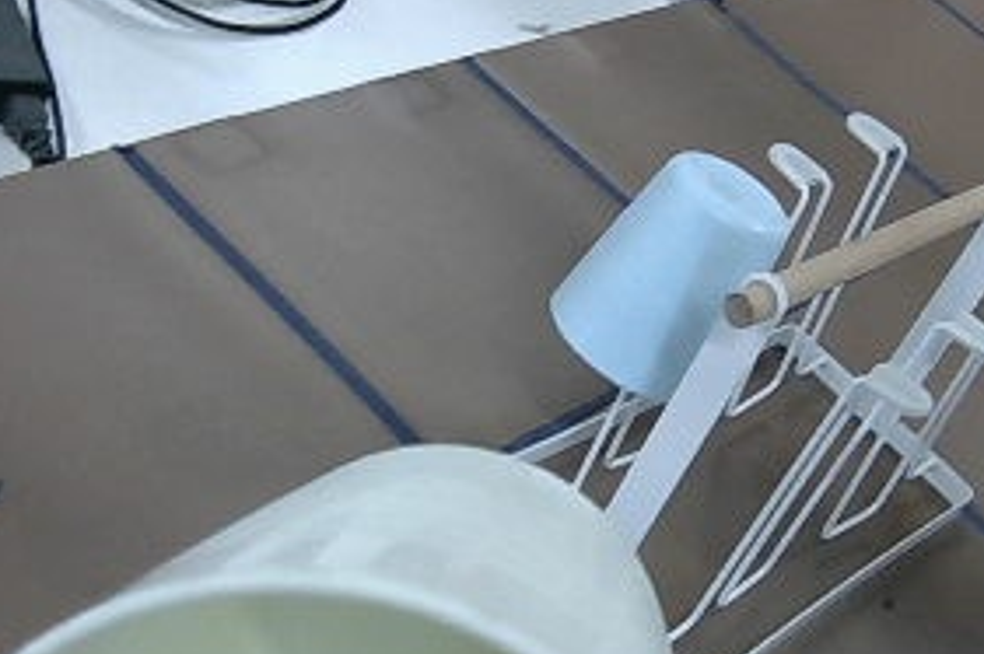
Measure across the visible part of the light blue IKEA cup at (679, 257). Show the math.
Real size ≈ 10.0 cm
Opposite edges: (595, 365), (746, 172)
Size in pixels = √((746 - 595)² + (365 - 172)²) = 245 px
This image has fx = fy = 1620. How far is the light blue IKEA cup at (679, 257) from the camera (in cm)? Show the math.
Distance = focal length × real size / size in pixels = 1620 × 10.0 / 245 = 66.1 cm
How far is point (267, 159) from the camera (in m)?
0.810
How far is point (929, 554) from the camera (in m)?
0.789
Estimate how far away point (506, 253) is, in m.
0.832
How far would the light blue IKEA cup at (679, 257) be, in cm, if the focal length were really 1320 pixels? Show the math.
Distance = focal length × real size / size in pixels = 1320 × 10.0 / 245 = 53.9 cm
